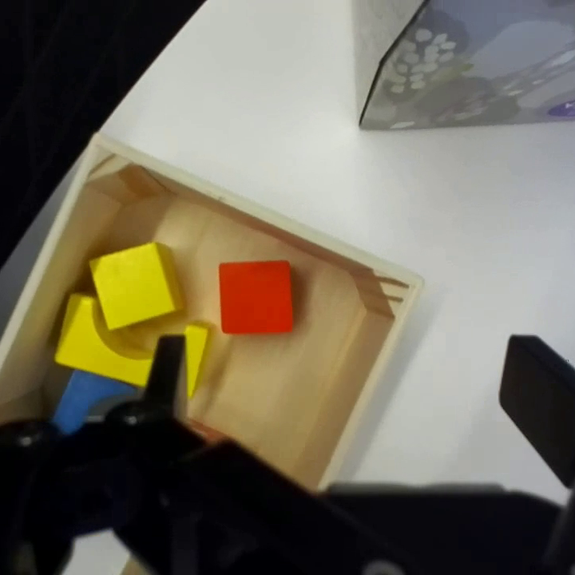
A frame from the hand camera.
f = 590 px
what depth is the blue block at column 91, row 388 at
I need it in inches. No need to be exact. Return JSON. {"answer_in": 10}
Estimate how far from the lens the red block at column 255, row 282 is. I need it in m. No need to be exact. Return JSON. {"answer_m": 0.24}
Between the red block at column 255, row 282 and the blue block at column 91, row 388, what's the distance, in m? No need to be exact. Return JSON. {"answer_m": 0.09}
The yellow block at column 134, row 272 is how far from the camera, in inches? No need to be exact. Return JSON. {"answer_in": 9}
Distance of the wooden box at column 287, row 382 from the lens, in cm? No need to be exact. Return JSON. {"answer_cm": 27}
